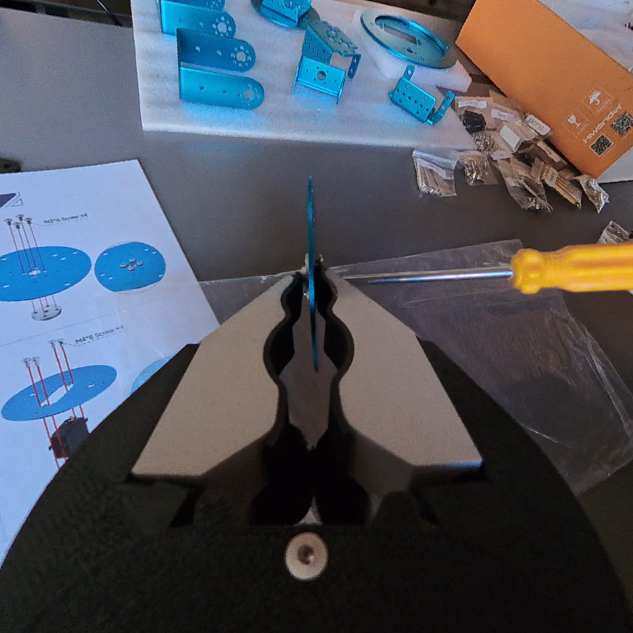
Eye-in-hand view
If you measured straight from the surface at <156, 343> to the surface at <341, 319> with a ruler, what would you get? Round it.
About 12 centimetres
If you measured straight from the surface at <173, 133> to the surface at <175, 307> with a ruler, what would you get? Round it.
About 15 centimetres
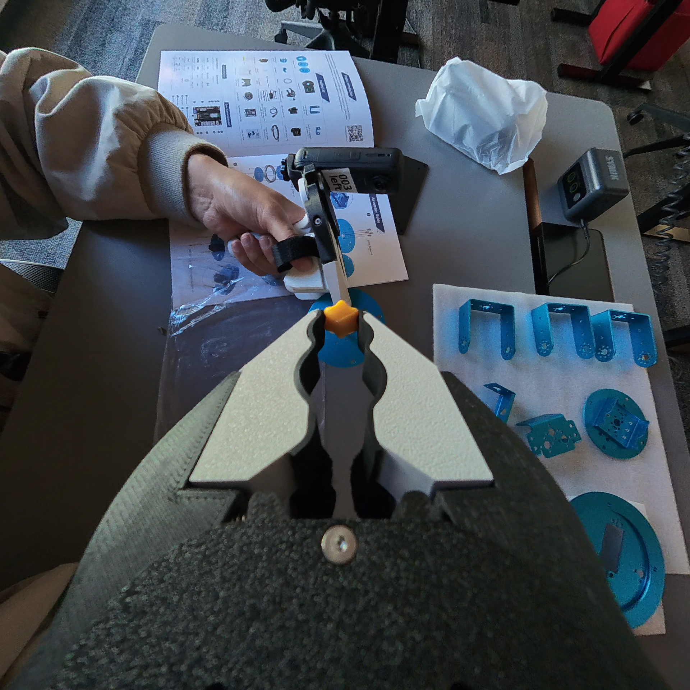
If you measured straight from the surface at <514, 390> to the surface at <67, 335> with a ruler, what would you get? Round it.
About 51 centimetres
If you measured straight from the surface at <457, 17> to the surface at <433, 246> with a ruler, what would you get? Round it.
About 231 centimetres
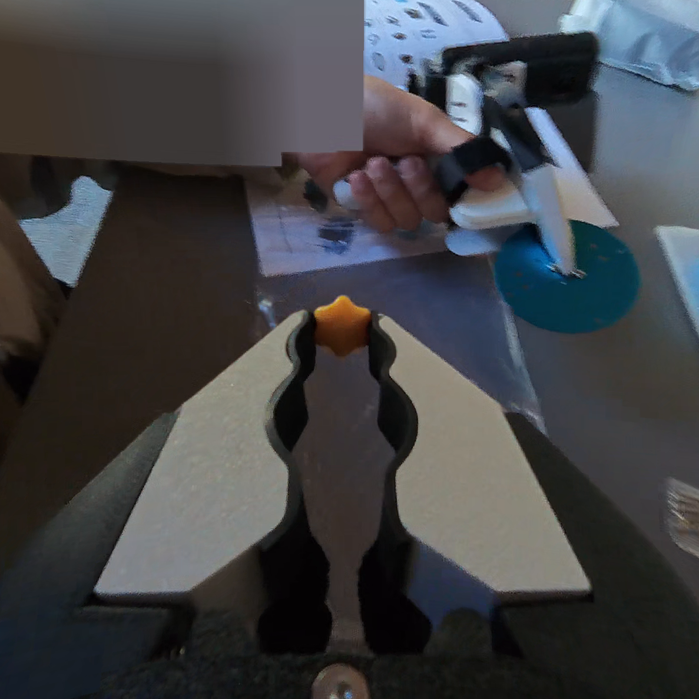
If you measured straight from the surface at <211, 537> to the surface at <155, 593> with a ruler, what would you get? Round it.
About 1 centimetre
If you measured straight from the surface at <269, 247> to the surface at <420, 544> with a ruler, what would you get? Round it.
About 31 centimetres
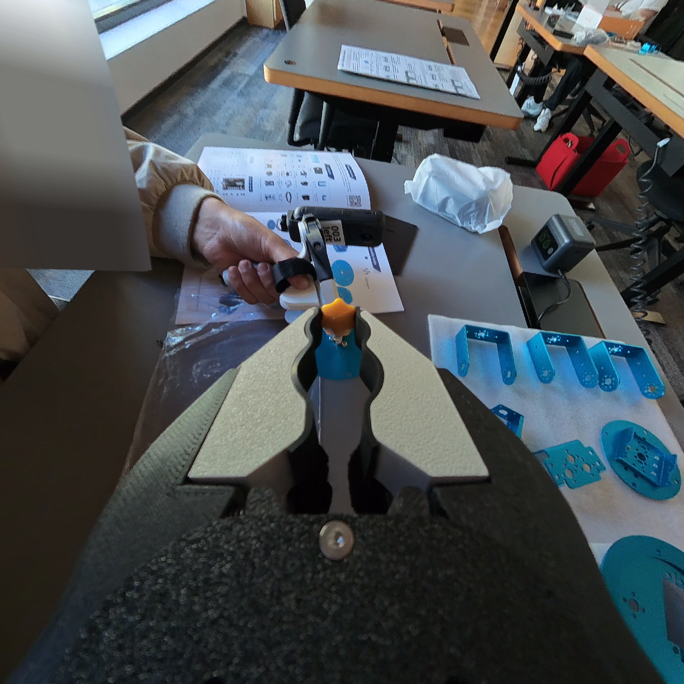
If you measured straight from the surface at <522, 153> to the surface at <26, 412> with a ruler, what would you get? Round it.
About 333 centimetres
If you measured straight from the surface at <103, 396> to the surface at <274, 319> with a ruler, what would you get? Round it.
About 19 centimetres
